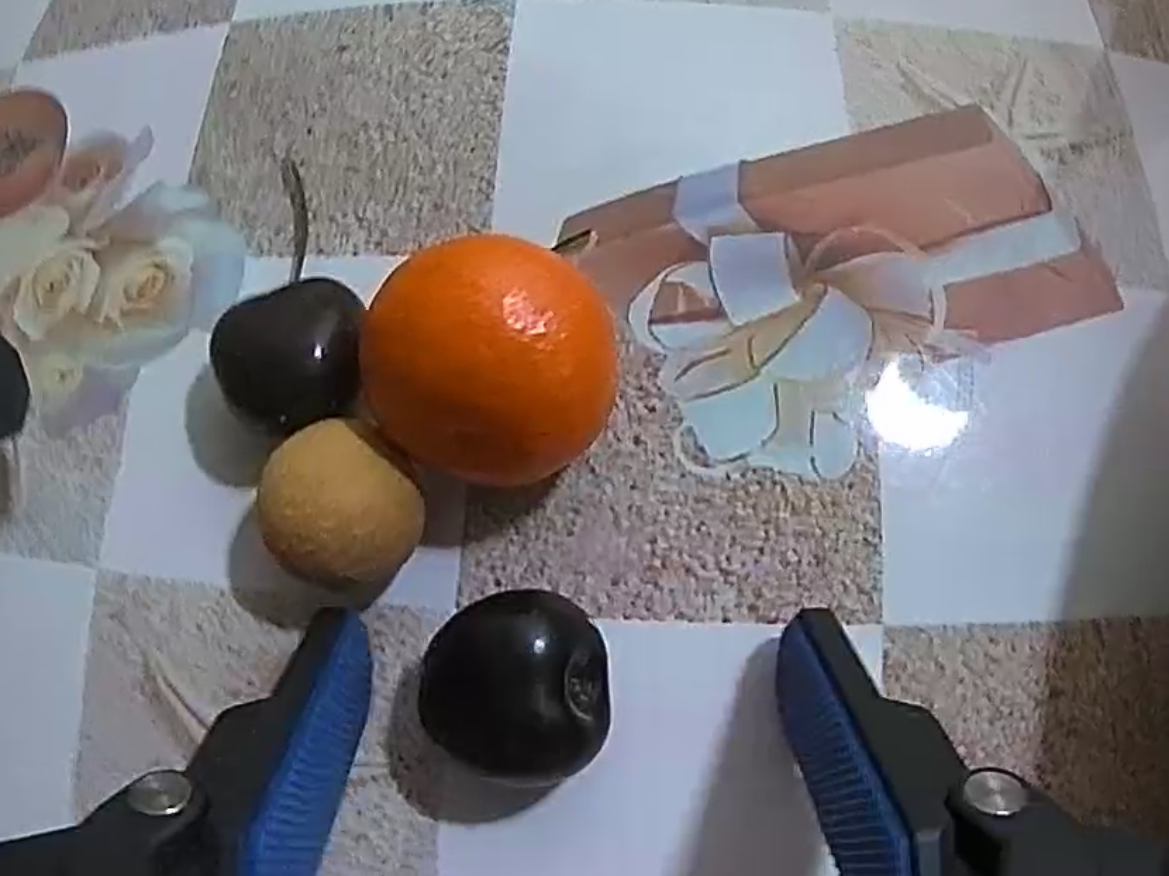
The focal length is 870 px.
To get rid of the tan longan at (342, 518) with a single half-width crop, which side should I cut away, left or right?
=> left
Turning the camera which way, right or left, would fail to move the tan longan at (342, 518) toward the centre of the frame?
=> right
